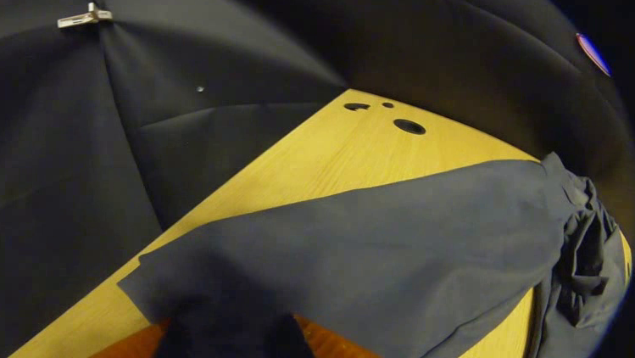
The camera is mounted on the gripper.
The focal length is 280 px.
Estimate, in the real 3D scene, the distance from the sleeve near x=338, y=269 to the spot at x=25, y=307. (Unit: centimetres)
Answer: about 68.2cm
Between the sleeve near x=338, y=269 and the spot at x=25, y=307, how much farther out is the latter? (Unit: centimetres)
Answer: about 9.2cm
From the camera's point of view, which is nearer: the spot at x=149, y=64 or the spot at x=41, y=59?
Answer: the spot at x=41, y=59
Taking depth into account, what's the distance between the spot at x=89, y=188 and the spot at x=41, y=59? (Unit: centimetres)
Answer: about 31.0cm
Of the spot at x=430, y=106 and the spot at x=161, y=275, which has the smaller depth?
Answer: the spot at x=161, y=275
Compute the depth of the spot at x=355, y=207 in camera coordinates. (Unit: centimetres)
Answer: about 22.3cm
